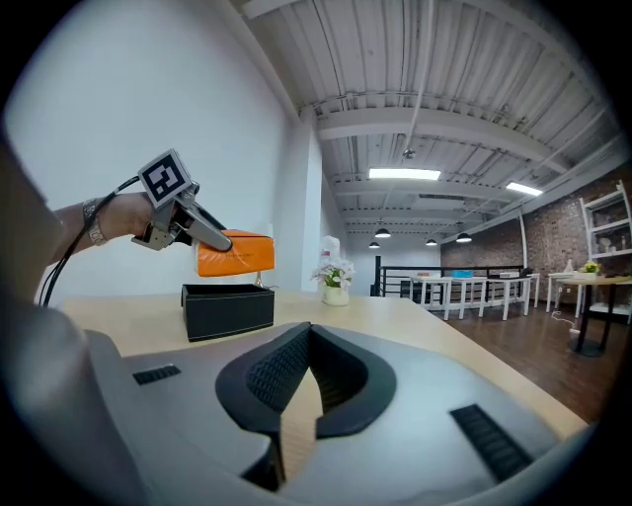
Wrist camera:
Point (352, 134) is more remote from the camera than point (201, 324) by 1.36 meters.
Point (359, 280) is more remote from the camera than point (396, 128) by 3.16 meters.
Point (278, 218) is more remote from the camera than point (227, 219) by 0.52 meters.
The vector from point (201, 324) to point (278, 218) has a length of 1.20 meters.
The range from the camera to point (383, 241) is 4.60 meters.
